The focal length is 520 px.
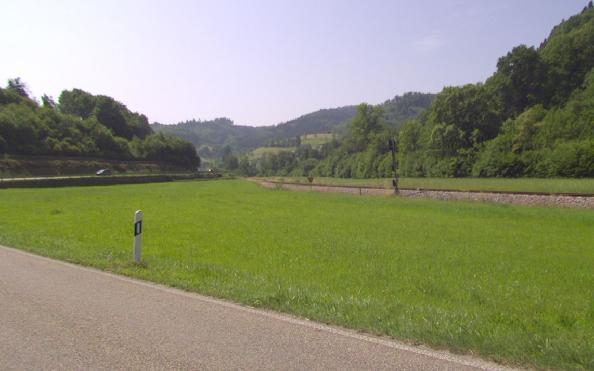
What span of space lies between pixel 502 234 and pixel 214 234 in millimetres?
10033

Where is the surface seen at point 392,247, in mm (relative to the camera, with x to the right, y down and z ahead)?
(2532, 1579, 13527)

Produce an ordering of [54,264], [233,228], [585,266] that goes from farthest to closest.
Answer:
1. [233,228]
2. [54,264]
3. [585,266]

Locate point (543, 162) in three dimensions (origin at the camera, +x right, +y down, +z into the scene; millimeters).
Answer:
(35052, -3076, 71104)

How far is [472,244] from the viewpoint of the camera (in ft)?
44.9

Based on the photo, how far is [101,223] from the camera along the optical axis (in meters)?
26.6

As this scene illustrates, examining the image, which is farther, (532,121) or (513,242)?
(532,121)

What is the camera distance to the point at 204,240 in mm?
17645

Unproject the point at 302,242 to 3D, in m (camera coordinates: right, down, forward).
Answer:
(0.19, 1.66, 15.57)

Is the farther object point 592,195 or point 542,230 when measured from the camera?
point 592,195

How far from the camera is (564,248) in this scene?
1250 centimetres

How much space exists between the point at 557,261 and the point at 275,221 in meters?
13.8

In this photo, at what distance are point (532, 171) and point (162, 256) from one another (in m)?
69.5

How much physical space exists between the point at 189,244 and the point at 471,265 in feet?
29.6

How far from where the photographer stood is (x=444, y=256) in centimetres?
1177

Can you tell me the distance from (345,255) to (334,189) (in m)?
47.5

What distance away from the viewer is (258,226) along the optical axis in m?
21.2

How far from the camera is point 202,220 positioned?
2643 cm

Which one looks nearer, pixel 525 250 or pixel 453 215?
pixel 525 250

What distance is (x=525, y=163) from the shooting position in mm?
72797

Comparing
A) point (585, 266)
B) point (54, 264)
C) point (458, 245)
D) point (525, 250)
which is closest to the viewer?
point (585, 266)

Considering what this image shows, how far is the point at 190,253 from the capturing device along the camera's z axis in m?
14.7

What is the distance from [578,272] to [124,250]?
37.8ft
